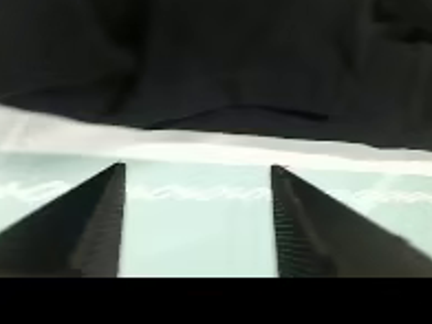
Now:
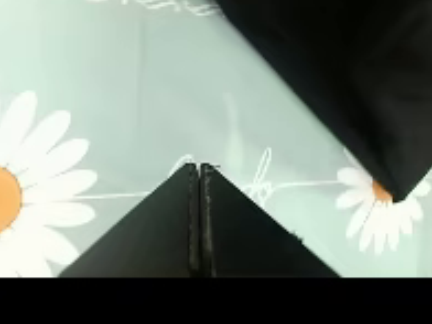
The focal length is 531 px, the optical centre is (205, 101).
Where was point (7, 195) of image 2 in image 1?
out of view
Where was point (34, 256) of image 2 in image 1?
out of view
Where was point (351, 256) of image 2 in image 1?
out of view
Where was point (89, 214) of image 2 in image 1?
out of view
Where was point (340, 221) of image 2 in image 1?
out of view
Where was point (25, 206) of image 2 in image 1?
out of view
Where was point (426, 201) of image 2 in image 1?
out of view
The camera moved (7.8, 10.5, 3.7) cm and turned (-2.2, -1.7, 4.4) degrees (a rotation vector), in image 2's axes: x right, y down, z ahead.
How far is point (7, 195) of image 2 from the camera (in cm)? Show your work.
In image 1: out of view, so can't triangulate
Depth by eye: about 26.6 cm
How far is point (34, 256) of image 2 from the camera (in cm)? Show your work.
In image 1: out of view, so can't triangulate
Depth by eye: about 27.5 cm
